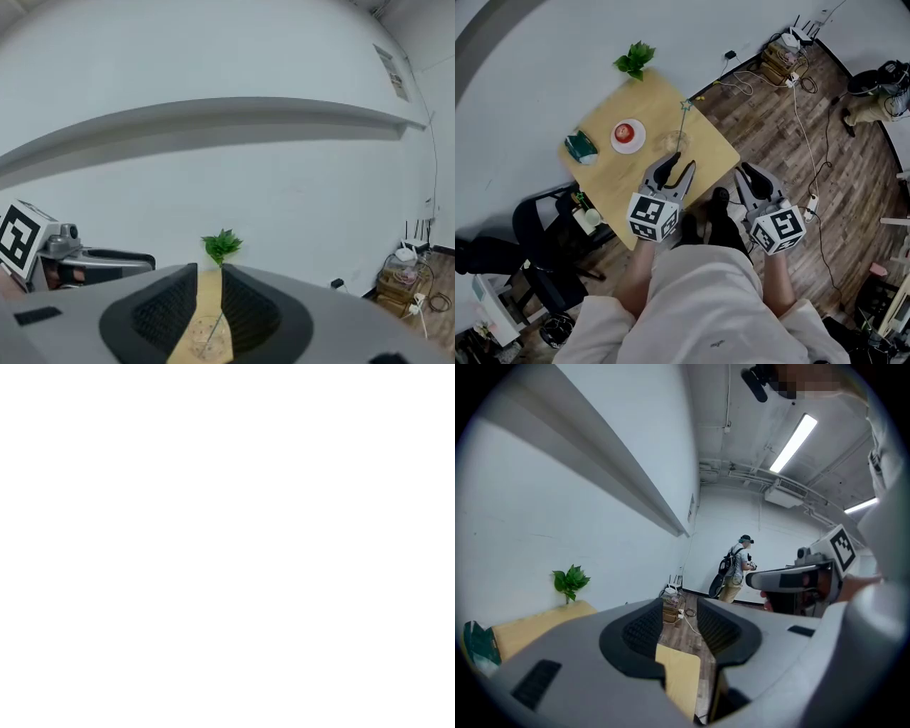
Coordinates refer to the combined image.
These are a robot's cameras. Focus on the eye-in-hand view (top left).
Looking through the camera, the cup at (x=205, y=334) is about 31.0 cm away.
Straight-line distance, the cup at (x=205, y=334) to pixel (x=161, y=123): 83.3 cm.
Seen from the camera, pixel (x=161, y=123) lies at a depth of 69.7 cm.
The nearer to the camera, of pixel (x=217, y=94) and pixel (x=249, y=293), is pixel (x=249, y=293).
